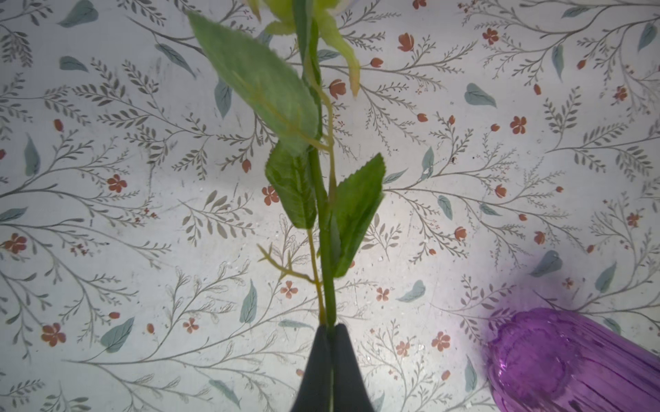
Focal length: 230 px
- From the camera, how far is the point at (435,86), in inches?
- About 8.3 in from the camera.
- Find the distance between the point at (422,312) and the camera. I need it in inches.
- Around 8.3 in.
- If I'm looking through this camera, how far away is the point at (512,283), in inches?
- The camera is 8.5 in from the point at (512,283).
- Calculate the distance from the point at (475,225) to the point at (512,283). I need it in inches.
- The distance is about 2.5 in.
